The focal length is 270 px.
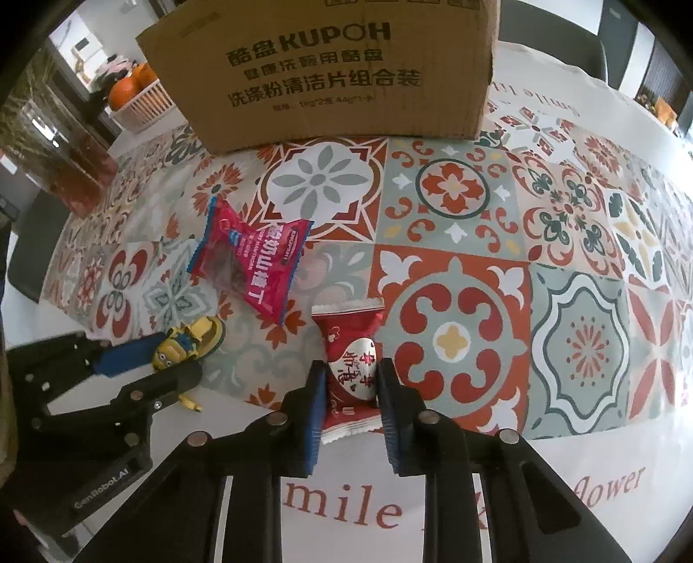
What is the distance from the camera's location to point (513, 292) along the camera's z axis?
0.128 metres

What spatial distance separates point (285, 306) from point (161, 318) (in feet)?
0.357

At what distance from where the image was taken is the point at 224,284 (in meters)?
0.151

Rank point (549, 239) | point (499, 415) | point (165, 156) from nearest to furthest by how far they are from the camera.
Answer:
point (499, 415) → point (549, 239) → point (165, 156)

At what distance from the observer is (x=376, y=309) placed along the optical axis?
12.7cm

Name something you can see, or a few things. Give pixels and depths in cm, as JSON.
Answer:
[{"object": "cardboard box", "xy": [321, 74], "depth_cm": 12.4}, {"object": "small red snack packet", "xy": [349, 360], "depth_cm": 11.4}, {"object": "larger pink snack bag", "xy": [247, 264], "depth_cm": 13.4}]

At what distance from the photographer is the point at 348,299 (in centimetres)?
14.2

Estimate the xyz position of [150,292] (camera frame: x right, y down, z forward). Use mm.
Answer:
(-160, -5, 171)

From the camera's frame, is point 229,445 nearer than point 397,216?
Yes

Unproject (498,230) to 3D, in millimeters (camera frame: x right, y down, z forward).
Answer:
(90, -41, 141)

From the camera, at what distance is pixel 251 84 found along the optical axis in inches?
5.12

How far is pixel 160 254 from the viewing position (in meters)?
0.181

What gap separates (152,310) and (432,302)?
19.8 centimetres

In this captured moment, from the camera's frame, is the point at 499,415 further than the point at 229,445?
Yes

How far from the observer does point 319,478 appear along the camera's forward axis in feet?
0.377

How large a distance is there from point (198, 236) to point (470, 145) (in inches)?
8.64

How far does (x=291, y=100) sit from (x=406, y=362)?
0.605 ft

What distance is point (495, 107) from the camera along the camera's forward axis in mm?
179
